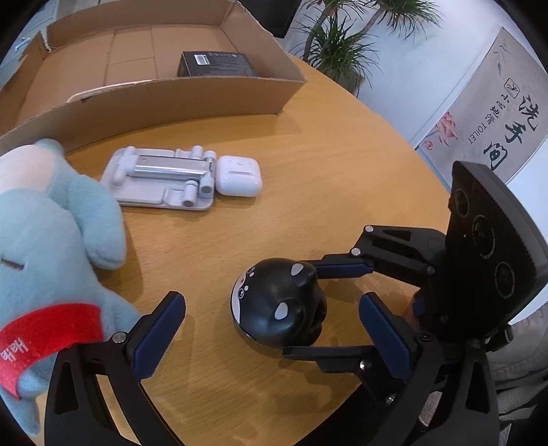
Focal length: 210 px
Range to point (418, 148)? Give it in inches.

approx. 56.9 inches

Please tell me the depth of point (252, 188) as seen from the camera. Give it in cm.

approx. 18.6 centimeters

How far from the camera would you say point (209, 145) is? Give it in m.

approx. 0.222 meters

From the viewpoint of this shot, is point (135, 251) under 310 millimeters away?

yes

